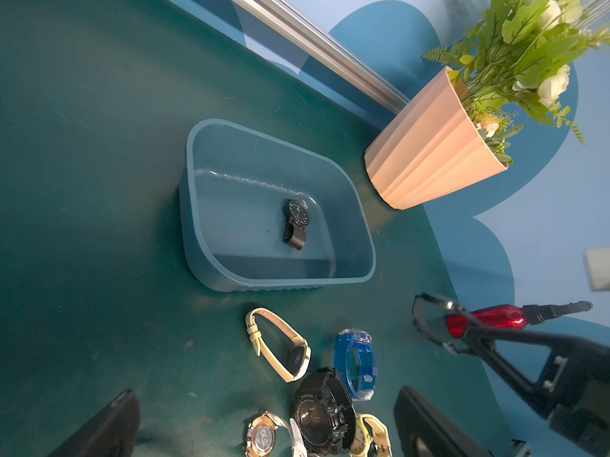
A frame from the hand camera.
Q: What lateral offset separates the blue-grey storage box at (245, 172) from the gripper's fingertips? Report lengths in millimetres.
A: It's 28 millimetres left.
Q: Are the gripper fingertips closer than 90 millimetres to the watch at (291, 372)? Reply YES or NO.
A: NO
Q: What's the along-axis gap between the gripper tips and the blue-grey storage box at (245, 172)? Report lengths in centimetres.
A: Roughly 25.9 centimetres.
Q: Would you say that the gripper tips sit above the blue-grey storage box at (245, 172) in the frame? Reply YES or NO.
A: NO.
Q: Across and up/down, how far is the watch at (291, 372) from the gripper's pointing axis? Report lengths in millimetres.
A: It's 23 millimetres right and 141 millimetres down.
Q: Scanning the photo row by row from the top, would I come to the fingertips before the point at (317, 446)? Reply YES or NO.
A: YES.
